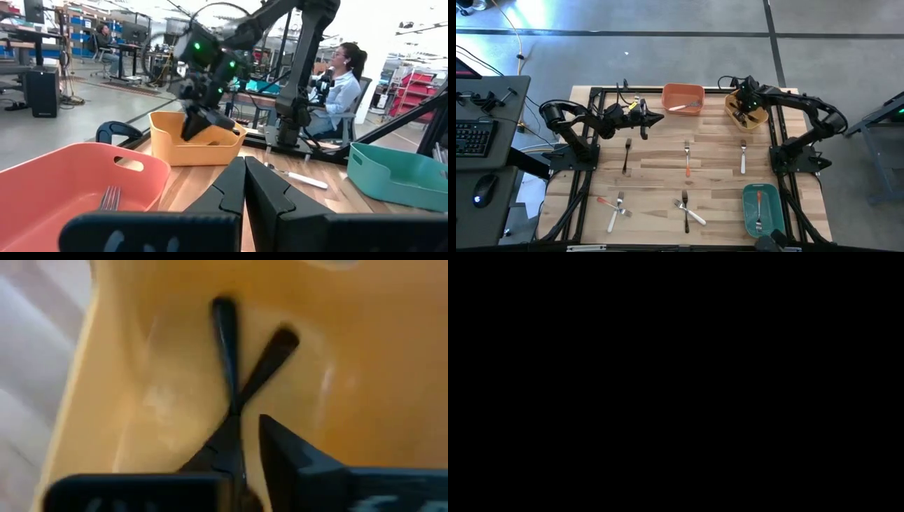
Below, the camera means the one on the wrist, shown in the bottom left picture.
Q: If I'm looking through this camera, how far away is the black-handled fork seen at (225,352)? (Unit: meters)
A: 0.139 meters
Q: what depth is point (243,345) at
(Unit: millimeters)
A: 143 millimeters
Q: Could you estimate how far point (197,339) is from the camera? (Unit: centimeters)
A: 14.1 centimeters
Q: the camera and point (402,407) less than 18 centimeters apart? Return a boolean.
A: true
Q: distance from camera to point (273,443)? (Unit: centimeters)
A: 8.0 centimeters
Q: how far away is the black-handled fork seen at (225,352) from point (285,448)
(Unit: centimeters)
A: 8.1 centimeters
